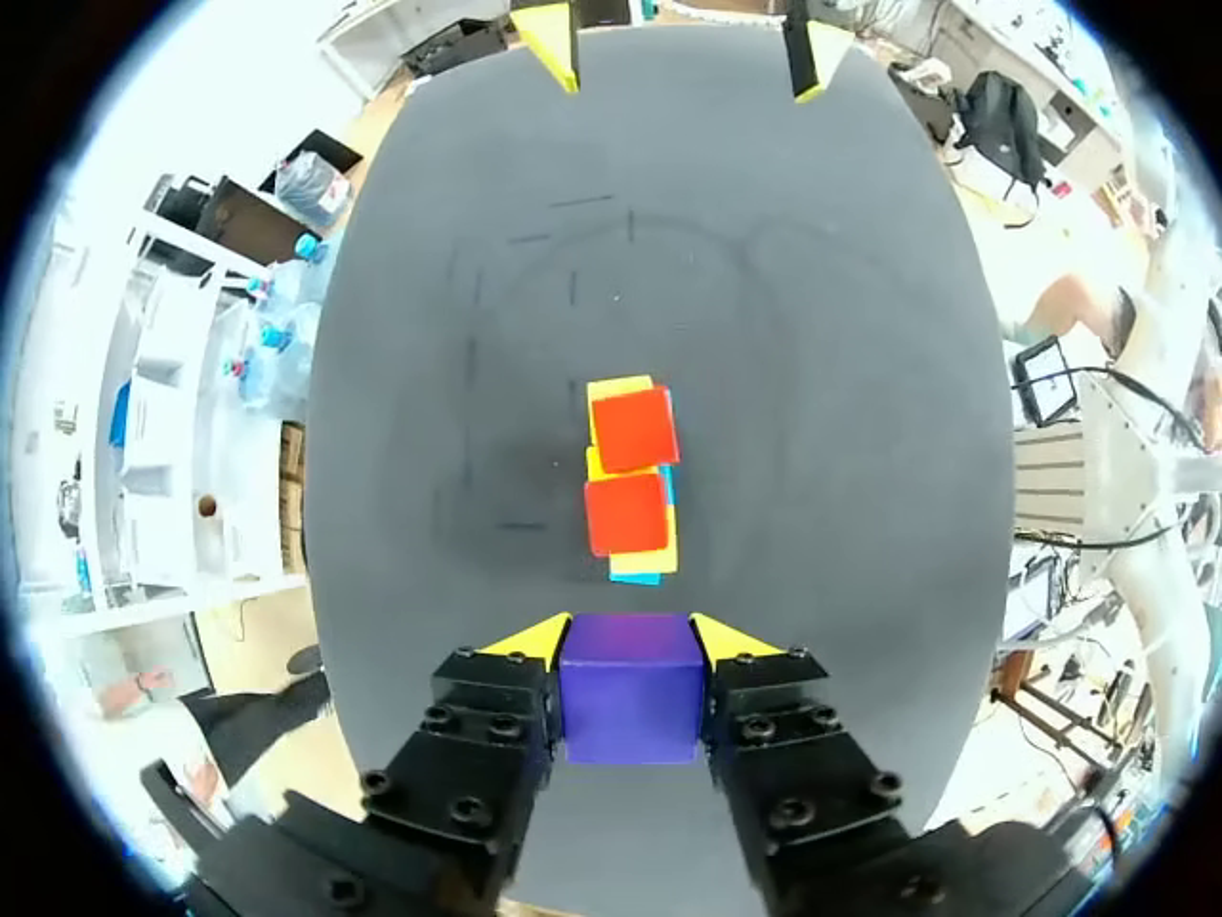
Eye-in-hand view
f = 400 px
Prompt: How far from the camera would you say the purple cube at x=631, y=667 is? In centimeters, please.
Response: 7.7 cm.

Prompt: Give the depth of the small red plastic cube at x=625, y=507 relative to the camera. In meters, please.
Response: Close to 0.155 m.

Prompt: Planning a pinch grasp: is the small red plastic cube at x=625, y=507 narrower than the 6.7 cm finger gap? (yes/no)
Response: Yes

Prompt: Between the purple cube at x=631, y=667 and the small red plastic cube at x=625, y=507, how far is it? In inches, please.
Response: Just about 3.2 in.

